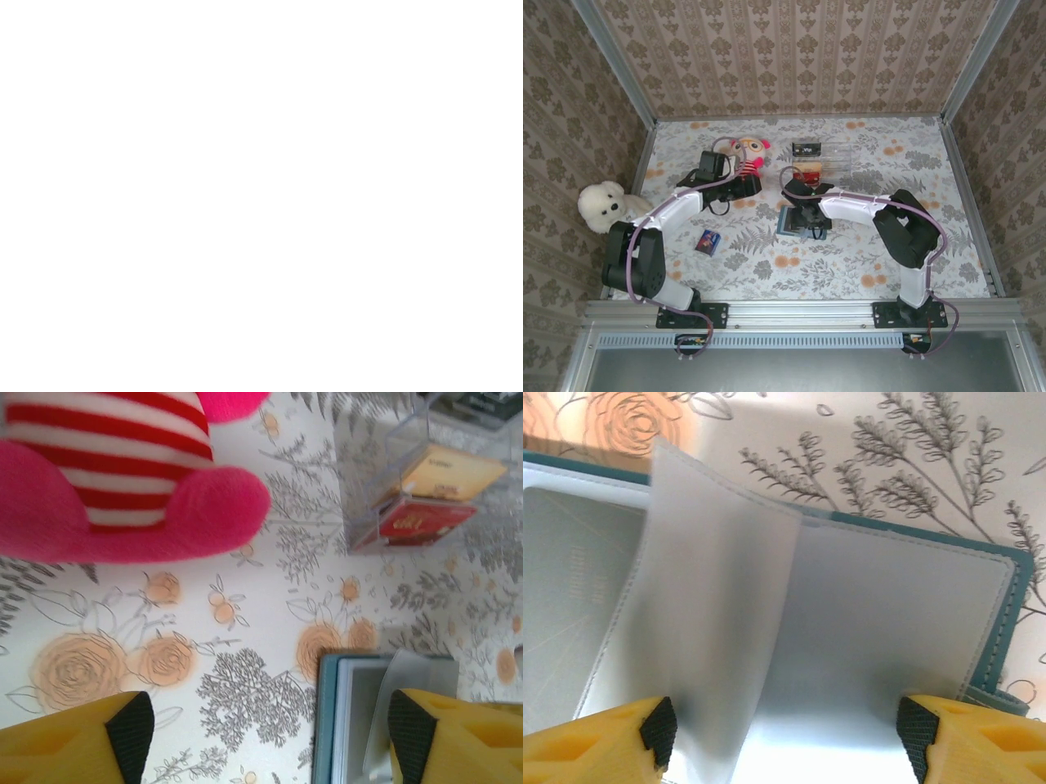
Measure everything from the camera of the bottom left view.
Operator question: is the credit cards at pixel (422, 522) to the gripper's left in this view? No.
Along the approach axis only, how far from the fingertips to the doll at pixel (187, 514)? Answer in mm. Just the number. 55
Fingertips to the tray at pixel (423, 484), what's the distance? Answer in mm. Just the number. 192
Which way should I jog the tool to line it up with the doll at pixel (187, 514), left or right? left
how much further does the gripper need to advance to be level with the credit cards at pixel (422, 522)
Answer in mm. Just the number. 162
